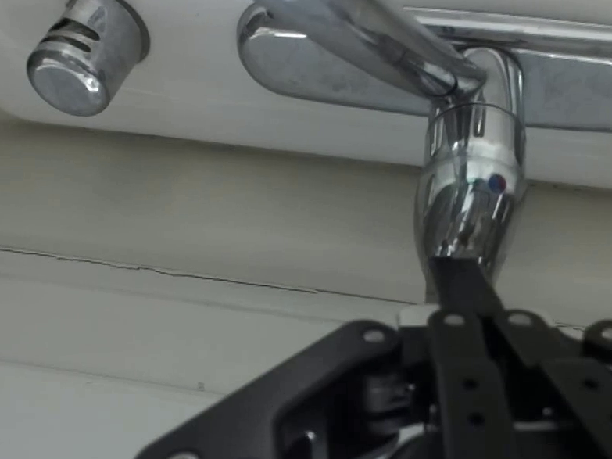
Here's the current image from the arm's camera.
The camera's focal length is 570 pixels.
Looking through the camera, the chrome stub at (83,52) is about 285 mm away.
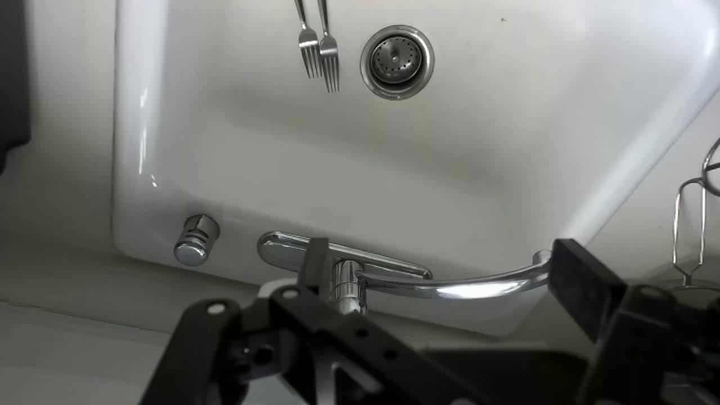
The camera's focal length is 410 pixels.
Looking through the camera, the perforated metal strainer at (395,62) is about 636 mm away.
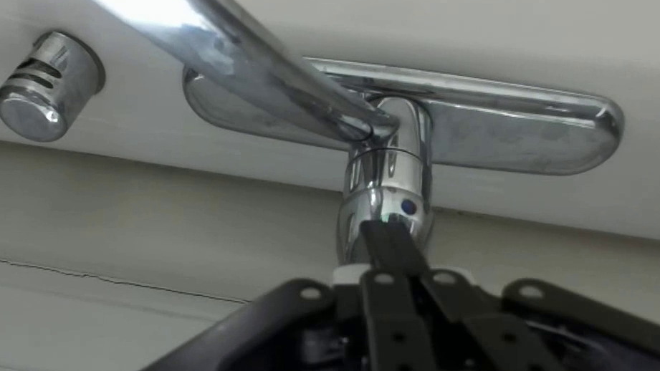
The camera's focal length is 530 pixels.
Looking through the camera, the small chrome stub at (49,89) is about 297 mm away.
